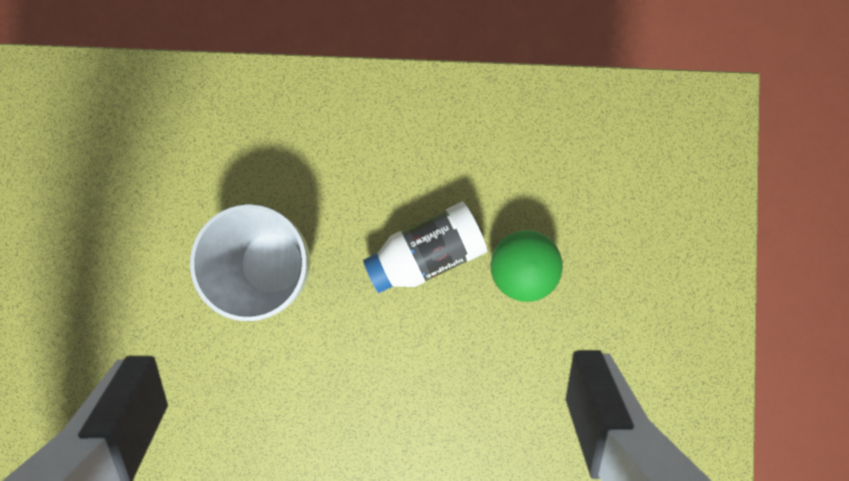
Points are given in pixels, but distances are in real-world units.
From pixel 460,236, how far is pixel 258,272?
About 173 mm
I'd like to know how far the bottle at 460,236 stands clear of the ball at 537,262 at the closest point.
About 5 mm
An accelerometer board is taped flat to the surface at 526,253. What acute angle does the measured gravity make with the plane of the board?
About 67 degrees
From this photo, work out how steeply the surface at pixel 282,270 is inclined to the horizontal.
About 0 degrees
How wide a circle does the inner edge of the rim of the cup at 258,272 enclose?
About 78 mm
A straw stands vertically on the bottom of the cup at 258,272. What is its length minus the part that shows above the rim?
About 68 mm
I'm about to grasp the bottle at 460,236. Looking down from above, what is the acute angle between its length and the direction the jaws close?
About 25 degrees
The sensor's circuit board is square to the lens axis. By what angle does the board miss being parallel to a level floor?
About 2 degrees
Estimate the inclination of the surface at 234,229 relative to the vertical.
About 14 degrees
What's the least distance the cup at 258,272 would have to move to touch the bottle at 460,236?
About 41 mm
